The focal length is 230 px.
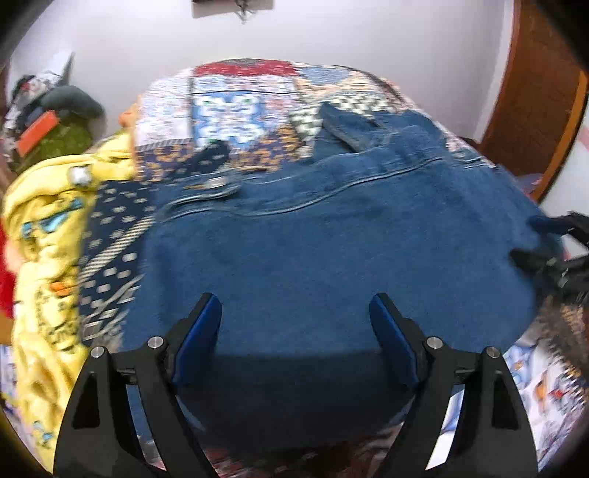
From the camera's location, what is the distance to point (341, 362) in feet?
0.332

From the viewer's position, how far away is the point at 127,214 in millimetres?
203

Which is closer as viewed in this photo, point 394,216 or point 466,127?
point 394,216

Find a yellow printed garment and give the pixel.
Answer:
(48, 235)

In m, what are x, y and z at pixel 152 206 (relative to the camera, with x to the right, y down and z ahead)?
(-0.163, -0.035, 0.219)

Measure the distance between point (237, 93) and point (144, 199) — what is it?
276mm

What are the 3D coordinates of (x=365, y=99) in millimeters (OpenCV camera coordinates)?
(126, -247, 339)

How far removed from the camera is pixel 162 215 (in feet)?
0.517

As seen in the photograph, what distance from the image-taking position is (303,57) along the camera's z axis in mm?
969

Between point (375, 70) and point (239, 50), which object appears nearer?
point (239, 50)

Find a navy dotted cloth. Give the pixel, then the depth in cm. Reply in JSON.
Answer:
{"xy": [114, 228], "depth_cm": 18.8}

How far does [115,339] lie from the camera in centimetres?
12.6

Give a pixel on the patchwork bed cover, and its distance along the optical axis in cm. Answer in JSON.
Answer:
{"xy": [236, 103], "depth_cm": 35.8}

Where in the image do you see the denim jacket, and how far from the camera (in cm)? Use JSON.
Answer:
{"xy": [331, 257], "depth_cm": 14.1}

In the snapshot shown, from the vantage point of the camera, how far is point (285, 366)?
0.332ft

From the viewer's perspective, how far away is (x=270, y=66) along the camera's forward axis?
433 millimetres

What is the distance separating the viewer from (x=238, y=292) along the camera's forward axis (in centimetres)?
12.8

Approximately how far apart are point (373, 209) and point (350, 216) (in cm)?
1.9

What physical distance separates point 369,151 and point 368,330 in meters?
0.149

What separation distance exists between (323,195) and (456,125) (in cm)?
208.8

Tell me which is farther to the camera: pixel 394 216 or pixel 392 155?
pixel 392 155
